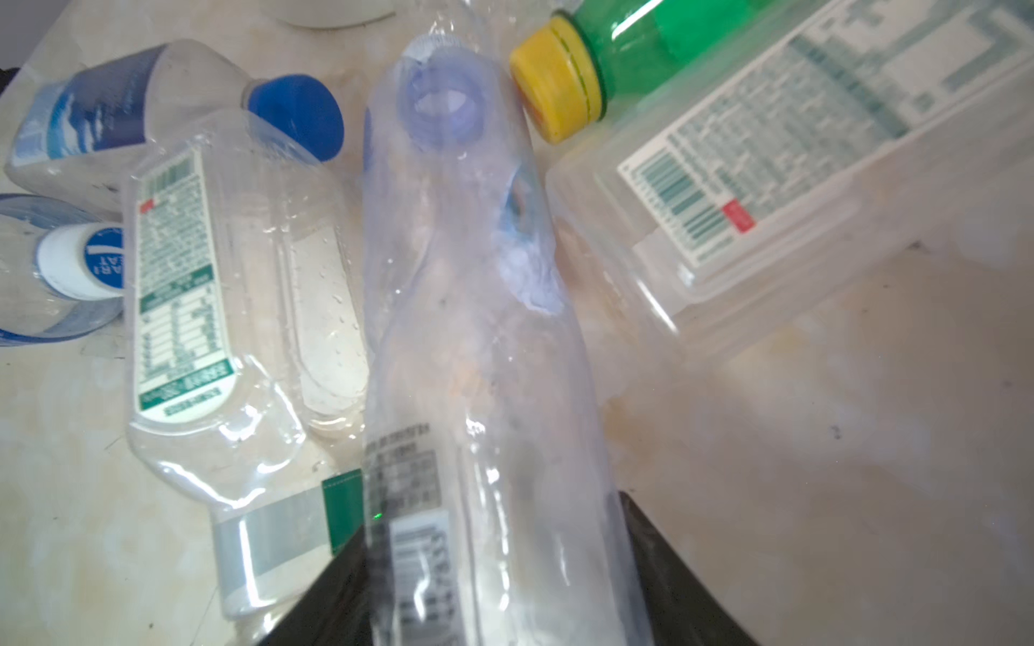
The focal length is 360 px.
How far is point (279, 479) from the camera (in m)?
0.099
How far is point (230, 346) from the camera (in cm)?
9.6
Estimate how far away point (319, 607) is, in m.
0.061
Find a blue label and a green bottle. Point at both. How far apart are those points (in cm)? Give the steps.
Blue label: at (102, 252), depth ≈ 15.0 cm
Green bottle: at (608, 50), depth ≈ 10.2 cm
Gap in the image plane ≈ 20.2 cm
Depth gap = 15.0 − 10.2 = 4.8 cm
Total distance = √(gap in the image plane² + depth gap²) = √(20.2² + 4.8²) = 20.8 cm
